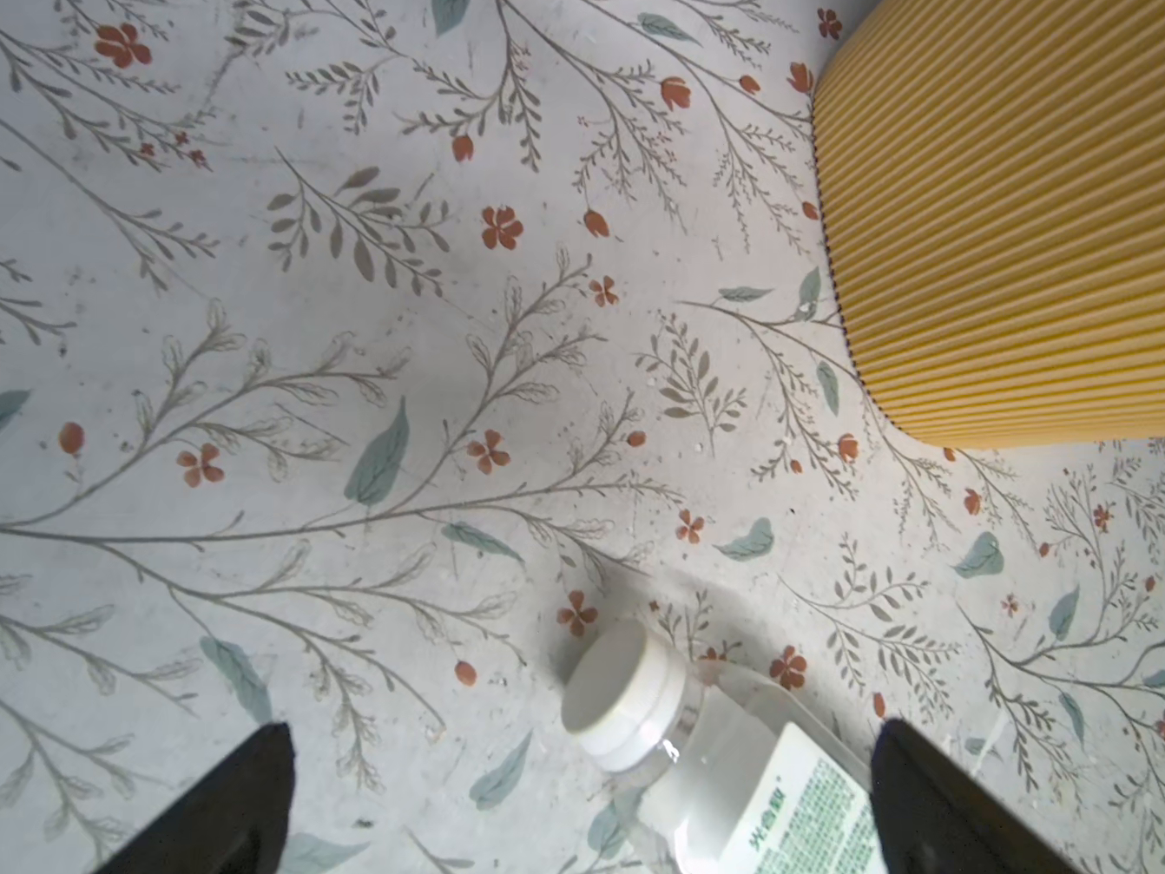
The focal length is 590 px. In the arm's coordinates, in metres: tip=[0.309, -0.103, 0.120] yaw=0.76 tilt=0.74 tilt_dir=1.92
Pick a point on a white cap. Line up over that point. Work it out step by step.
White cap: at (621, 699)
Spot straight below the gripper: (461, 655)
Error right in the image ≈ 0.039 m
Error up in the image ≈ -0.008 m
Image right, in the arm's axes = (cos(yaw), sin(yaw)) = (cos(0.76), sin(0.76)) = (0.725, 0.689)
Image up, in the arm's axes = (-sin(yaw), cos(yaw)) = (-0.689, 0.725)
Move = error right · image right + error up · image up = 0.039 · (0.725, 0.689) + (-0.008) · (-0.689, 0.725) = (0.034, 0.021) m
Goal = tip + move = (0.309, -0.103) + (0.034, 0.021) = (0.343, -0.082) m
Length of the move = √(0.034² + 0.021²) = 0.040 m
Lined up to begin with (within 0.02 m)? 0.040 ≥ 0.02, so no
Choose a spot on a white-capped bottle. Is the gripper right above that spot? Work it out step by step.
White-capped bottle: at (738, 782)
Spot straight below the gripper: (461, 655)
Error right in the image ≈ 0.076 m
Error up in the image ≈ -0.032 m
Image right, in the arm's axes = (cos(yaw), sin(yaw)) = (cos(0.76), sin(0.76)) = (0.725, 0.689)
Image up, in the arm's axes = (-sin(yaw), cos(yaw)) = (-0.689, 0.725)
Move = error right · image right + error up · image up = 0.076 · (0.725, 0.689) + (-0.032) · (-0.689, 0.725) = (0.077, 0.029) m
Goal = tip + move = (0.309, -0.103) + (0.077, 0.029) = (0.386, -0.074) m
Length of the move = √(0.077² + 0.029²) = 0.082 m
Lined up (within 0.02 m)? 0.082 ≥ 0.02, so no
